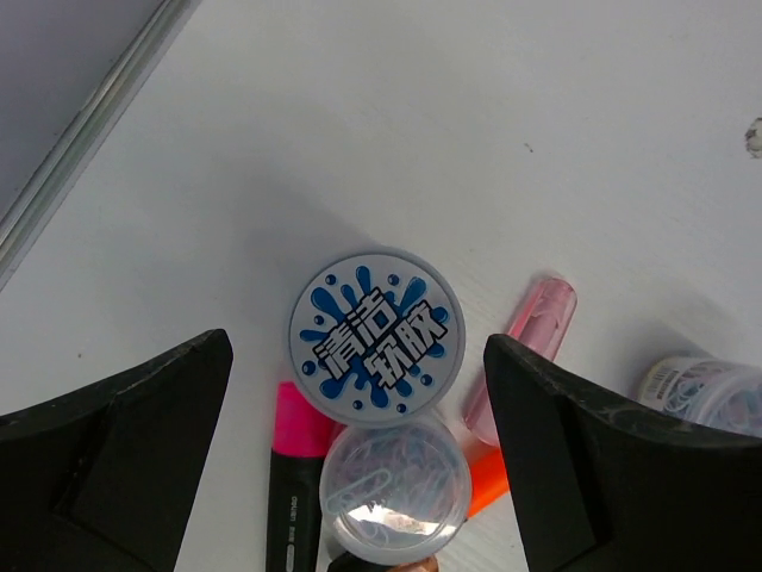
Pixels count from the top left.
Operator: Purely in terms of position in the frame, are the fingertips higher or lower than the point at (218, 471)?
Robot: Higher.
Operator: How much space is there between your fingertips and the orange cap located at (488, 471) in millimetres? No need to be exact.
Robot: About 116 mm.
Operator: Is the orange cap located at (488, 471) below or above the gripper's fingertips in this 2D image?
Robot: Below.
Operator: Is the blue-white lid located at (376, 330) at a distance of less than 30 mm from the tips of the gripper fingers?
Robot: Yep.
